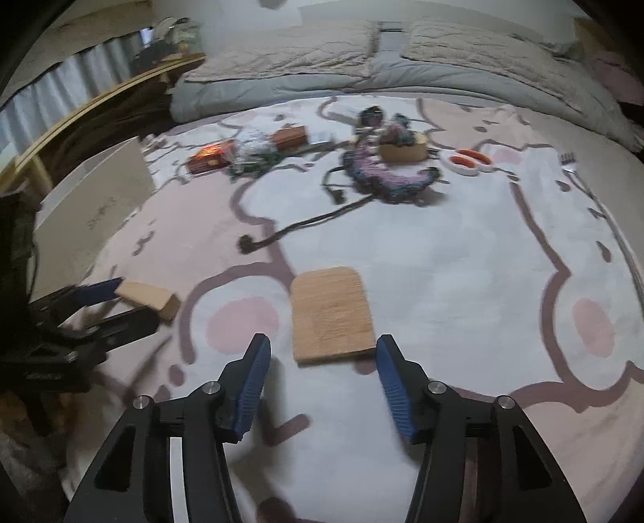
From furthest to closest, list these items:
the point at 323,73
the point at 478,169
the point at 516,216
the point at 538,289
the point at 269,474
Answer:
the point at 323,73, the point at 478,169, the point at 516,216, the point at 538,289, the point at 269,474

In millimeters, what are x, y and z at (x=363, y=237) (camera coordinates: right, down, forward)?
(27, -27, 170)

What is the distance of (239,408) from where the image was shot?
7.2 centimetres

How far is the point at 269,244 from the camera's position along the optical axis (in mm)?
180

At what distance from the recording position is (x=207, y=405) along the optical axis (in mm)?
66

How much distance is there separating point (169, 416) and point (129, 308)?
6.02 inches

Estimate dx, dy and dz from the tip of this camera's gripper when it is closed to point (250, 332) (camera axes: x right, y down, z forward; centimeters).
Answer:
(-4.4, -0.4, 0.7)

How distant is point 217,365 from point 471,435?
0.127 meters

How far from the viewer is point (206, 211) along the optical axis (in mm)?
233

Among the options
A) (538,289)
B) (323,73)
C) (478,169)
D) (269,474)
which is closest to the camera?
(269,474)

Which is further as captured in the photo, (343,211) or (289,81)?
(289,81)

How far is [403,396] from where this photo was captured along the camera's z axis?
0.077 metres

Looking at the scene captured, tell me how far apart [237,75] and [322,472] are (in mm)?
978

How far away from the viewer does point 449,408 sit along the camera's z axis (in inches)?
2.55

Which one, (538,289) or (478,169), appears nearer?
(538,289)

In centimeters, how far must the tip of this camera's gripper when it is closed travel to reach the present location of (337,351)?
1.5

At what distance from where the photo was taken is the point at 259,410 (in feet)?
0.347

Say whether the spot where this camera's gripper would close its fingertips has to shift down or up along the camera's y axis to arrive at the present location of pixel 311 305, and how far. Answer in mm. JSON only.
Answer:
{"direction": "up", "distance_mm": 21}

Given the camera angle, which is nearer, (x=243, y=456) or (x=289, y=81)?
(x=243, y=456)

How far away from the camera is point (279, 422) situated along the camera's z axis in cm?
10.1

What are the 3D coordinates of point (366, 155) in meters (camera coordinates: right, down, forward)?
(0.039, -0.113, 0.210)

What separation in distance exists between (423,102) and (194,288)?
46.4 cm

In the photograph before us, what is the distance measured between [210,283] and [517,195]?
273 mm

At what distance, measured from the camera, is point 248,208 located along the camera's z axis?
21.8 centimetres

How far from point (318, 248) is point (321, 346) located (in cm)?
7.4

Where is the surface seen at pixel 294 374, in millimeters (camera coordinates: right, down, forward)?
(-15, 48, 116)

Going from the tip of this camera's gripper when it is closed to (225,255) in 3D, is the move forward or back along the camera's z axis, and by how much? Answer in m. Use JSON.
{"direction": "forward", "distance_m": 0.052}
